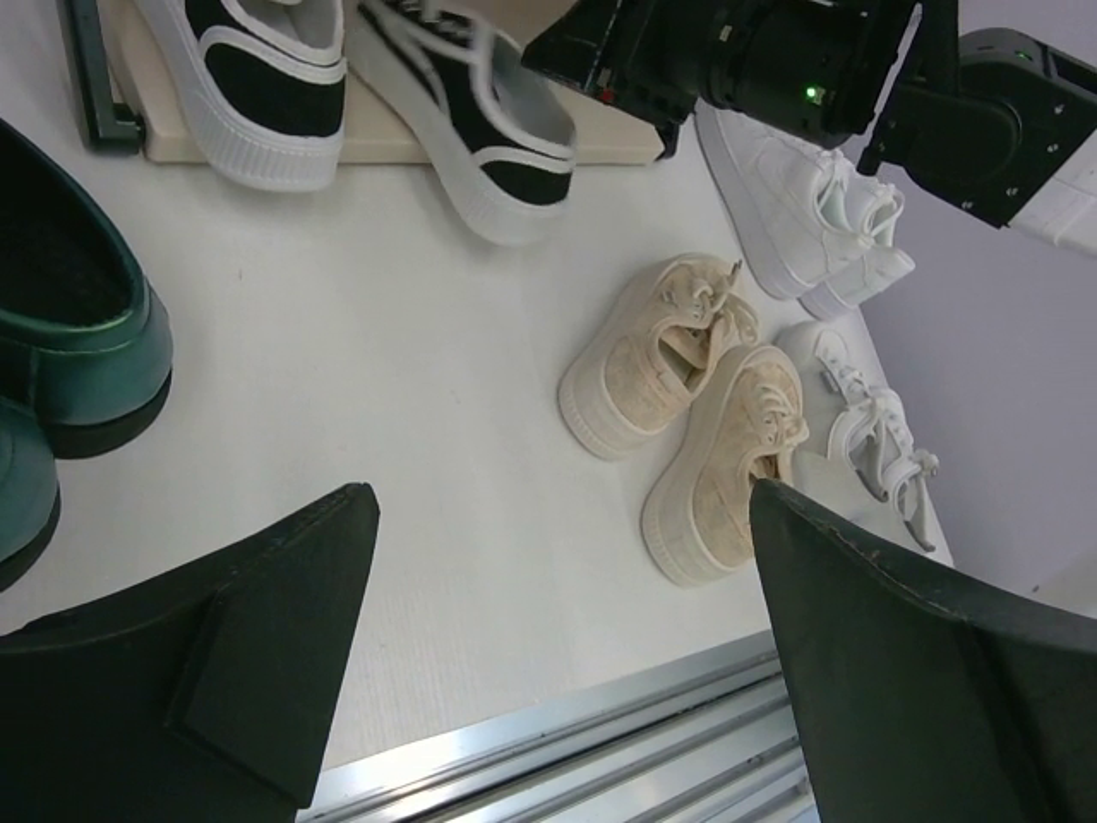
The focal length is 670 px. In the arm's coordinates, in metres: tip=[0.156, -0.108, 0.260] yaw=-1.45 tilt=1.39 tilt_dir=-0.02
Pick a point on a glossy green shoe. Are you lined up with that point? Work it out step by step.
Glossy green shoe: pixel (28, 472)
Going straight down, the gripper lands at: (273, 637)
Error right in the image ≈ -0.111 m
Error up in the image ≈ 0.037 m
Image right, in the arm's axes = (cos(yaw), sin(yaw)) = (cos(-1.45), sin(-1.45)) = (0.121, -0.993)
Image up, in the arm's axes = (-sin(yaw), cos(yaw)) = (0.993, 0.121)
Move = error right × image right + error up × image up = -0.111 × (0.121, -0.993) + 0.037 × (0.993, 0.121) = (0.023, 0.115) m
Goal = tip + move = (0.156, -0.108) + (0.023, 0.115) = (0.179, 0.007) m
Length of the move = √(0.023² + 0.115²) = 0.117 m
Lined up (within 0.02 m)? 0.117 ≥ 0.02, so no
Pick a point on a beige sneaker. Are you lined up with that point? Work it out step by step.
Beige sneaker: pixel (676, 321)
Going straight down, the gripper lands at: (273, 637)
Error right in the image ≈ 0.218 m
Error up in the image ≈ 0.229 m
Image right, in the arm's axes = (cos(yaw), sin(yaw)) = (cos(-1.45), sin(-1.45)) = (0.121, -0.993)
Image up, in the arm's axes = (-sin(yaw), cos(yaw)) = (0.993, 0.121)
Move = error right × image right + error up × image up = 0.218 × (0.121, -0.993) + 0.229 × (0.993, 0.121) = (0.254, -0.189) m
Goal = tip + move = (0.156, -0.108) + (0.254, -0.189) = (0.410, -0.297) m
Length of the move = √(0.254² + (-0.189)²) = 0.317 m
Lined up (within 0.02 m)? 0.317 ≥ 0.02, so no
